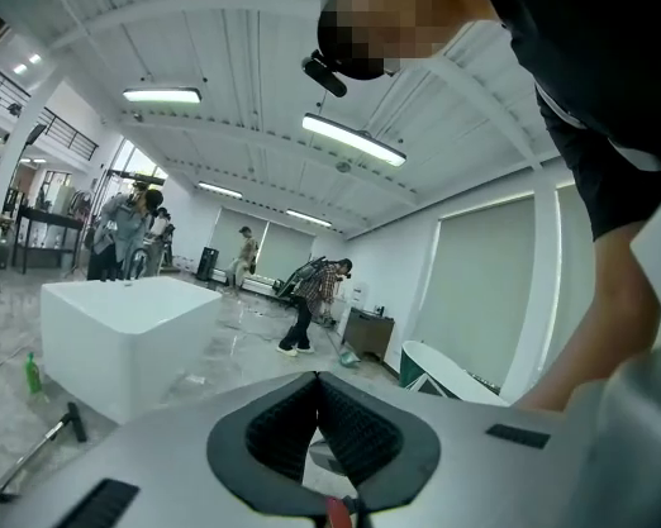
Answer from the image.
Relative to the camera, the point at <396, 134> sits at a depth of 2.03 m.
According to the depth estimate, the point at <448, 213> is 2.67 m from the camera.
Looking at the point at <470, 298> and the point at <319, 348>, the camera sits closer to the point at <470, 298>.
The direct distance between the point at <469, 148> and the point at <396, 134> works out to 0.85 m.
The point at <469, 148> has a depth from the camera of 1.81 m.
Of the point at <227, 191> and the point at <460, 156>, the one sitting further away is the point at <227, 191>.
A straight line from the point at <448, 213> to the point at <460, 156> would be 0.90 m long.
